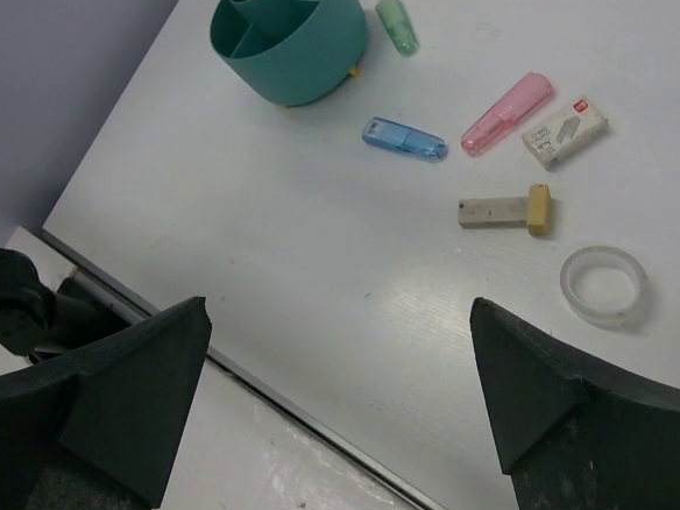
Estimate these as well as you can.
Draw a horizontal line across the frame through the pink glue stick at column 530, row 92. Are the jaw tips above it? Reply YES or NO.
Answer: NO.
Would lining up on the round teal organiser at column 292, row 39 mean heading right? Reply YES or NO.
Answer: NO.
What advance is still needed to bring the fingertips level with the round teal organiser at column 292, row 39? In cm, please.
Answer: 31.9 cm.
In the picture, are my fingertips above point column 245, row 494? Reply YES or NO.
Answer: YES.
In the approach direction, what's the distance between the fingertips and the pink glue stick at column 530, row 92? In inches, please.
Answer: 10.2 in.
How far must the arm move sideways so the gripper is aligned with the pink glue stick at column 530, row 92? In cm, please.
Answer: 14.6 cm to the right.
